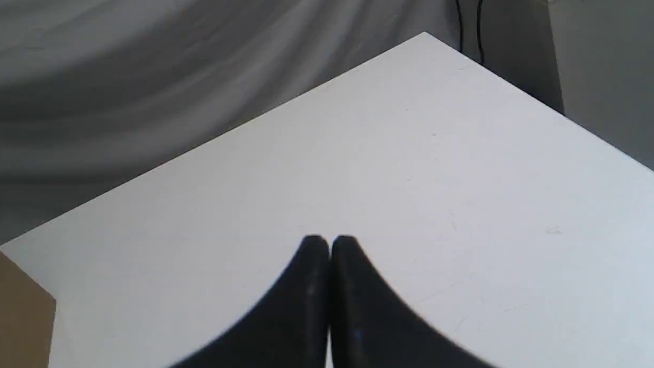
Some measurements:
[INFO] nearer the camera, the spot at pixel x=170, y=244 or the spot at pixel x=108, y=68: spot at pixel x=170, y=244
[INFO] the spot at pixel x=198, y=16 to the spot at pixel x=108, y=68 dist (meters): 0.233
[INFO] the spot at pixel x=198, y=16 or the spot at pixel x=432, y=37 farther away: spot at pixel x=198, y=16
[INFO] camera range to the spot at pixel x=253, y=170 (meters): 0.539
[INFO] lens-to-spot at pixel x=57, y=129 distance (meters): 1.134
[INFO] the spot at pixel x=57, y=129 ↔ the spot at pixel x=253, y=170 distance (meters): 0.816
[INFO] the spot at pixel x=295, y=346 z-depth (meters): 0.069
